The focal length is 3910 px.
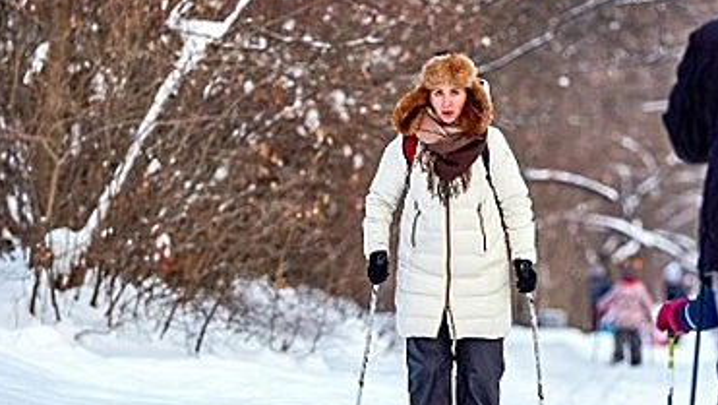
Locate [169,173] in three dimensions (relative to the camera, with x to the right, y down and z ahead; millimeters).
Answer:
(-1362, -208, 28149)

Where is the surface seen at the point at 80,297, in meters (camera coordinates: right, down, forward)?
(-1.96, 0.67, 27.57)

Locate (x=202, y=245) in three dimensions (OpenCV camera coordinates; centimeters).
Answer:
(-116, 32, 2898)

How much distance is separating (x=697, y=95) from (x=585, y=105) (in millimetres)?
65432

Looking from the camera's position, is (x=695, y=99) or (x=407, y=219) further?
(x=407, y=219)

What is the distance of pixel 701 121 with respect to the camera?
39.2 feet

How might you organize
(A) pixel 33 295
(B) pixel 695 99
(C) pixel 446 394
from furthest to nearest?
(A) pixel 33 295, (C) pixel 446 394, (B) pixel 695 99

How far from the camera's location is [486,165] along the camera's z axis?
17433 mm

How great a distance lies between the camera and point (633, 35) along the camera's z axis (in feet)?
168

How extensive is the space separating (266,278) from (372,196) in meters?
13.5

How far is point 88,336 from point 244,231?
154 inches

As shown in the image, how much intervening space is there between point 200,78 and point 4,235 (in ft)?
6.45

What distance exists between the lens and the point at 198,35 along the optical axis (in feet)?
89.4

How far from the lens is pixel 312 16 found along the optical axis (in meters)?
32.2

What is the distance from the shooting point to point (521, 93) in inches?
2273

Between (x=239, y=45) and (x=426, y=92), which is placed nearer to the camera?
(x=426, y=92)

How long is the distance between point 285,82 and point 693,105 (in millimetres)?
18267

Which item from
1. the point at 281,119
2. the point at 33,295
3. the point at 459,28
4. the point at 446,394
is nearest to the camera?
the point at 446,394

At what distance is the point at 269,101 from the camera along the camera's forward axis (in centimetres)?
3022

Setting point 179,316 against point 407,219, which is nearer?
point 407,219

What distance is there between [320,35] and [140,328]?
4.87 metres

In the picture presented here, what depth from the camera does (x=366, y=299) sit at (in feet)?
118

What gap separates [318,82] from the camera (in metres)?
30.8
